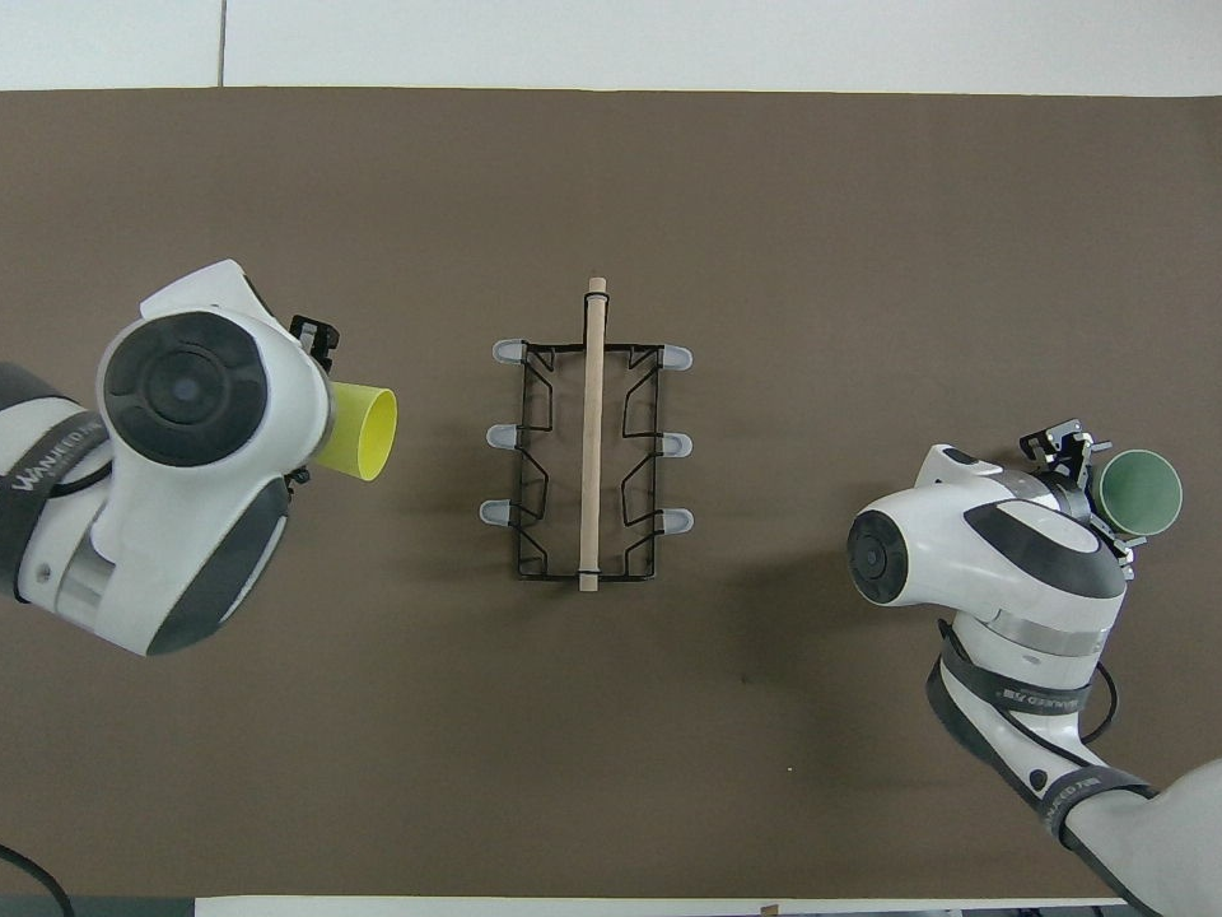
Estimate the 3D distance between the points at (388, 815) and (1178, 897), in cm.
62.3
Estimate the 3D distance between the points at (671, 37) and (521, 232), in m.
0.263
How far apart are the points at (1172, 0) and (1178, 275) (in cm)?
30.0
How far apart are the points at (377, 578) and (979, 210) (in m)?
0.705
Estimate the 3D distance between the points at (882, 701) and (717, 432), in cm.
30.1
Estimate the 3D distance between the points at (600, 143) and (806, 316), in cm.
27.5
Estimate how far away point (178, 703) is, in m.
0.821
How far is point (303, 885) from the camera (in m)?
0.812
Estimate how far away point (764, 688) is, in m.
0.837
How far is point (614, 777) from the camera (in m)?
0.821
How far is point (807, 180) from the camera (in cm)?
88.9
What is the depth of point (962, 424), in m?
0.860
